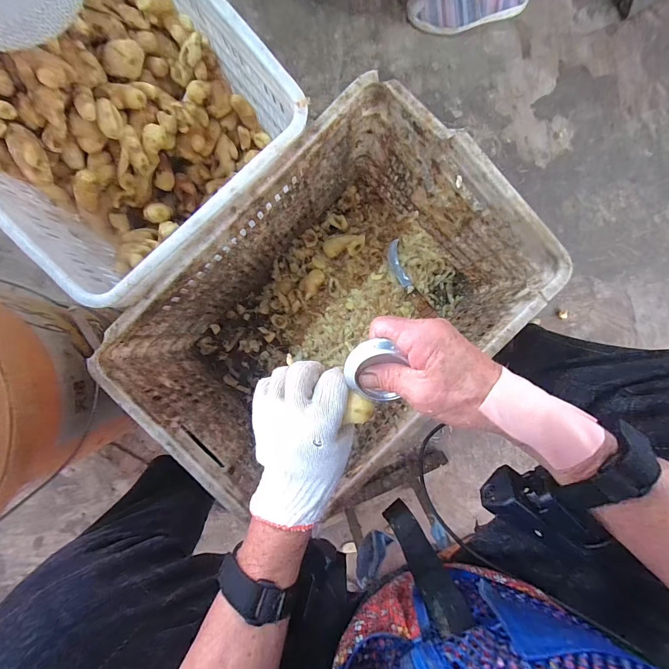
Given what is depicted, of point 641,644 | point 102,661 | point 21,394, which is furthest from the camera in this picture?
point 21,394

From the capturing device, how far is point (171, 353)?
583 millimetres

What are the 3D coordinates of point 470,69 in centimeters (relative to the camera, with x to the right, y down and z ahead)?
(27.5, -53.8, 67.8)

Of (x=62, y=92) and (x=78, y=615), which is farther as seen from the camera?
(x=62, y=92)

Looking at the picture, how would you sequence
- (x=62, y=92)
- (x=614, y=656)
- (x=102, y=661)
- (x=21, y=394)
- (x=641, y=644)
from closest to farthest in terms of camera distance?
(x=614, y=656) < (x=102, y=661) < (x=641, y=644) < (x=21, y=394) < (x=62, y=92)

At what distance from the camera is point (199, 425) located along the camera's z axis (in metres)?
0.480

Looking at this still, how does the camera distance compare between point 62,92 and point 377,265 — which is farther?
point 377,265

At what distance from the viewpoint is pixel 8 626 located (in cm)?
22.8

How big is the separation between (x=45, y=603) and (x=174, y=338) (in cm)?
38.0

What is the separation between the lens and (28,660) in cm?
22.2

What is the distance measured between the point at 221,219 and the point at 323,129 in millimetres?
163

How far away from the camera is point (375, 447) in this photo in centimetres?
42.8

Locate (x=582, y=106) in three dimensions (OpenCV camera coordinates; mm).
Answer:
(502, -463, 677)

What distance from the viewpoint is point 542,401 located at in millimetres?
220

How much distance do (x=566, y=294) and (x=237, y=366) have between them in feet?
2.282

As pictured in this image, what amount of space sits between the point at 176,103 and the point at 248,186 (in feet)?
0.781

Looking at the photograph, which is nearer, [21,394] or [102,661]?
[102,661]

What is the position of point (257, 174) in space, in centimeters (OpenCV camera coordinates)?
(-9.0, -18.8, 39.3)

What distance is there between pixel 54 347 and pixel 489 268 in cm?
63.3

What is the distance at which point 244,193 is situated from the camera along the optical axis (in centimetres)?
39.7

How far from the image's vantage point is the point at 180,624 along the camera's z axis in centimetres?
26.6

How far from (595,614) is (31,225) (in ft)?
2.370

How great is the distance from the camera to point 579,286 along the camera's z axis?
69.2 cm
